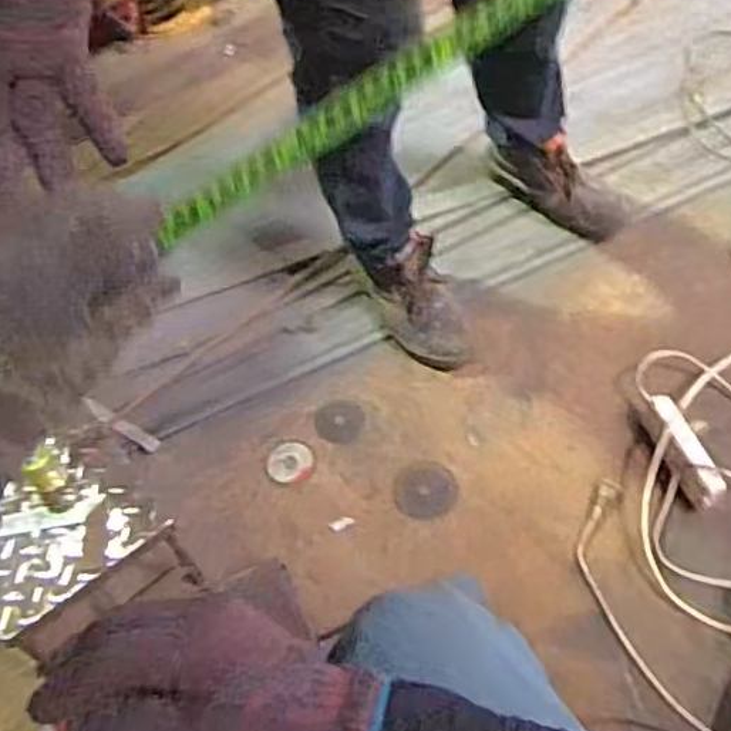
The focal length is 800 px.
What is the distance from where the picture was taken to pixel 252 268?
5.138 feet

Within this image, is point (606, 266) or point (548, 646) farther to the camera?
point (606, 266)

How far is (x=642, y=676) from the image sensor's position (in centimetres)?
98.3

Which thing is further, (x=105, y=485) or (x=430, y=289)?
(x=430, y=289)

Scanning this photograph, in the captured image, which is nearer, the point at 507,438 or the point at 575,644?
the point at 575,644

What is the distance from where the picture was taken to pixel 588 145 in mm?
1617

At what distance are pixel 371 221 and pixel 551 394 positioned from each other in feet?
1.29

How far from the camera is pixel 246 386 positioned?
1.32m

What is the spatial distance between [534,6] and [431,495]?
844mm

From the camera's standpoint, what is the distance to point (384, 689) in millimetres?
408

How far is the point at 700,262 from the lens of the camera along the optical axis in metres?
1.41

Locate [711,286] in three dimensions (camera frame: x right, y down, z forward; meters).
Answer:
(0.605, -0.138, 1.378)

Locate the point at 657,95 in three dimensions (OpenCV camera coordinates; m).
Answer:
(0.636, -0.586, 1.715)

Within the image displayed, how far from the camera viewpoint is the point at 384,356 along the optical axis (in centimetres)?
134.0

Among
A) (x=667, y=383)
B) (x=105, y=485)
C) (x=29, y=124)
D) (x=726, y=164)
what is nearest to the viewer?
(x=29, y=124)

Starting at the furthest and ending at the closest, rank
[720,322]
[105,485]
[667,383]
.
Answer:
[720,322] → [667,383] → [105,485]

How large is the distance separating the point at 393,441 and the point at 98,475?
43.9 centimetres

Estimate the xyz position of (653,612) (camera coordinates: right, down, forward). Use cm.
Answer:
(37.3, 32.0, 102.5)

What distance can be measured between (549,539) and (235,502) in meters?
0.46

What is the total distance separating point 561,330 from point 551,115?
14.41 inches

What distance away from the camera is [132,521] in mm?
979

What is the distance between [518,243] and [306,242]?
41.4 cm

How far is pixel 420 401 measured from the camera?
4.179 feet
